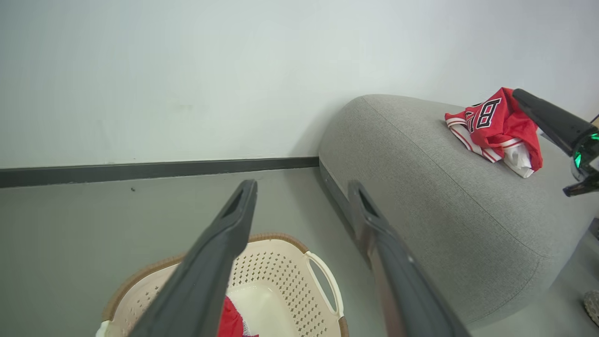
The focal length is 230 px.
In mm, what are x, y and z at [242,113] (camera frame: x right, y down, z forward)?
(-148, -162, 558)

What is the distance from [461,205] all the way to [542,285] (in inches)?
6.68

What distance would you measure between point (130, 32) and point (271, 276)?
0.50 m

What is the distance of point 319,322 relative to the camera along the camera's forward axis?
379mm

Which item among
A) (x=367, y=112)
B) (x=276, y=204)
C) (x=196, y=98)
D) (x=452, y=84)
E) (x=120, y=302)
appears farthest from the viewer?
(x=452, y=84)

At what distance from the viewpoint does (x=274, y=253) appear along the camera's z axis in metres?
0.42

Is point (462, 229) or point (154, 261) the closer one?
point (462, 229)

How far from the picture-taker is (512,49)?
0.76 meters

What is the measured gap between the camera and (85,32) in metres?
0.33

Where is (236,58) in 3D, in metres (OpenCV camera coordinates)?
(-0.136, -0.249, 0.459)

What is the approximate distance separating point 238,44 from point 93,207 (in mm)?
458

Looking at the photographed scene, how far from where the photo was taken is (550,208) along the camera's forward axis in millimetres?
383

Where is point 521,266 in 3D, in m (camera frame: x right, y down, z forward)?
(0.334, 0.134, 0.334)

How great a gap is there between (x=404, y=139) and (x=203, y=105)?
0.44 m

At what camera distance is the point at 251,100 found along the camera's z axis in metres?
0.54

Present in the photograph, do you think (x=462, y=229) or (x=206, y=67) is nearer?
(x=462, y=229)

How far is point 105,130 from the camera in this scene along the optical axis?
45.1 cm

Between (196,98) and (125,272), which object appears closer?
(125,272)

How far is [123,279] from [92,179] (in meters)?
0.26

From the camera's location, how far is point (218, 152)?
0.61 meters

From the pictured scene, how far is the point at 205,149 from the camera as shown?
0.59 metres

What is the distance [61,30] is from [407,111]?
66.1 centimetres

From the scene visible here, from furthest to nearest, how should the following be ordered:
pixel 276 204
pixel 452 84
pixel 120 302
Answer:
pixel 452 84, pixel 276 204, pixel 120 302
